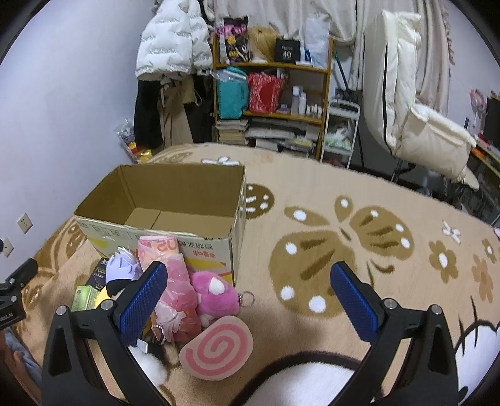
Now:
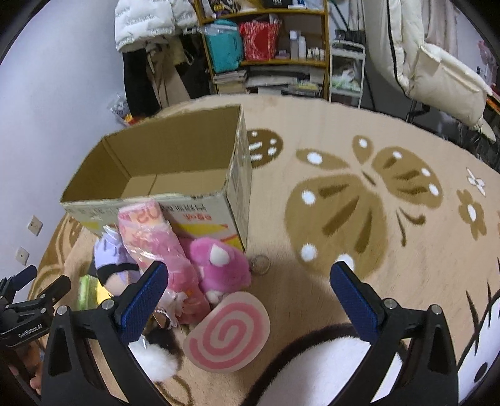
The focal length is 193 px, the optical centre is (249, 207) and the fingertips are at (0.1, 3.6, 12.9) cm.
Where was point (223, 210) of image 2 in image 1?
[225, 251]
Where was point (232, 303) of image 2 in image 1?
[224, 324]
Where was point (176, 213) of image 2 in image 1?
[187, 248]
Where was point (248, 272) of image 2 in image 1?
[237, 303]
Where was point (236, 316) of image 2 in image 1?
[227, 334]
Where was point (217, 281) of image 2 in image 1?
[211, 307]
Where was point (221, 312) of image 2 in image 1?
[214, 329]
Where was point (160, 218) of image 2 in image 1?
[176, 250]
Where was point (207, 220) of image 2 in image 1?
[210, 257]
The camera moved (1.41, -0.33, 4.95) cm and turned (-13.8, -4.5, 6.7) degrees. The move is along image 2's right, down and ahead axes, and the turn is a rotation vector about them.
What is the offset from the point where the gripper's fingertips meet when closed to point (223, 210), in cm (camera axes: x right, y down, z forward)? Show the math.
In image 1: (225, 251)
Lens distortion: small
Corrected for the turn = (225, 251) rotated by (13.8, 4.5, -6.7) degrees = (243, 205)
Disparity in x = 243 - 223 = 20 px
Pixels from centre = 243 - 249 = -6 px
Depth = (focal length * move right - pixels from centre * move ahead) / disparity = (193 * 1.41 - (-6) * 4.95) / 20 = (272.13 - (-29.7)) / 20 = 301.83 / 20 = 15.1 cm
Right of the camera = (x - centre x) * depth / focal length = (223 - 249) * 15.1 / 193 = -2.0 cm
Down from the camera = (y - centre y) * depth / focal length = (210 - 207) * 15.1 / 193 = 0.2 cm
From the fingertips = (right, down, depth) - fingertips = (-2.0, 0.2, 15.1) - (0.1, 3.6, 12.9) = (-2.1, -3.4, 2.2) cm
Would closing now pinch that exact spot? no
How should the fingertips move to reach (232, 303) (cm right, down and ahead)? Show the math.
In image 1: (224, 324)
Lens distortion: too large to triangulate
Estimated depth: about 14.5 cm
Right of the camera: about -1.4 cm
Down from the camera: about 7.9 cm
From the fingertips = (right, down, depth) - fingertips = (-1.4, 7.9, 14.5) - (0.1, 3.6, 12.9) = (-1.5, 4.3, 1.6) cm
Would closing now pinch that exact spot? no
